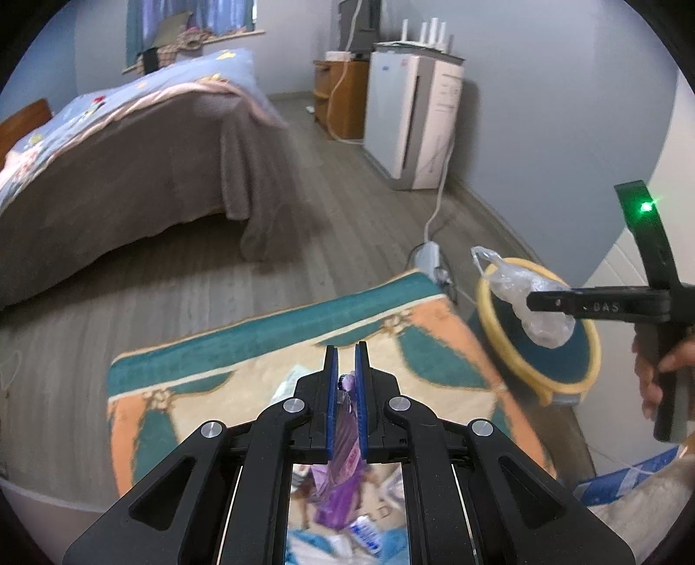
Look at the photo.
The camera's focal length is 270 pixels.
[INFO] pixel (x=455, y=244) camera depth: 84 cm
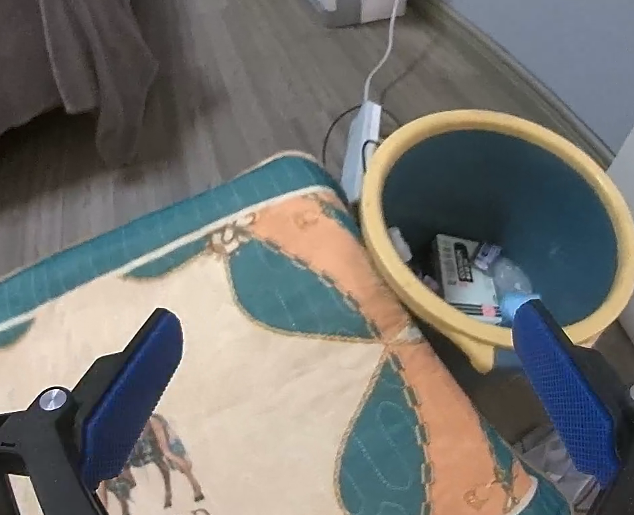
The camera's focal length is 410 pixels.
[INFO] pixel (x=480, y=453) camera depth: 25 cm
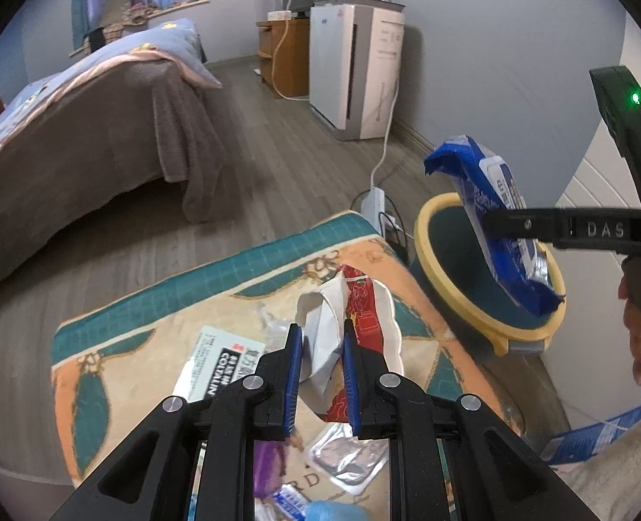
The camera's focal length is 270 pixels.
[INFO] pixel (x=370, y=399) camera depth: 7 cm
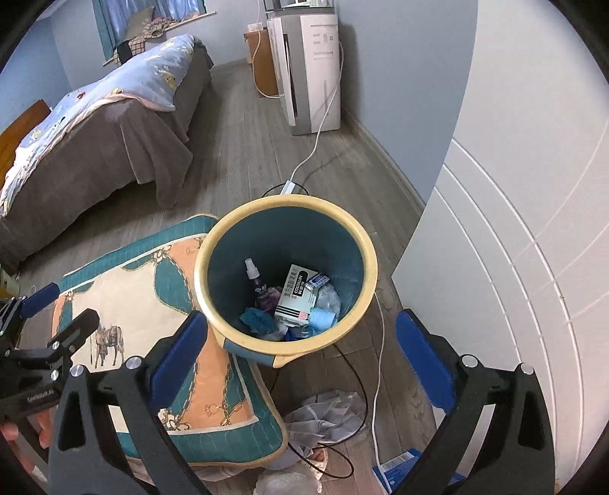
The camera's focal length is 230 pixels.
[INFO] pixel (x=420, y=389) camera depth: 41 cm
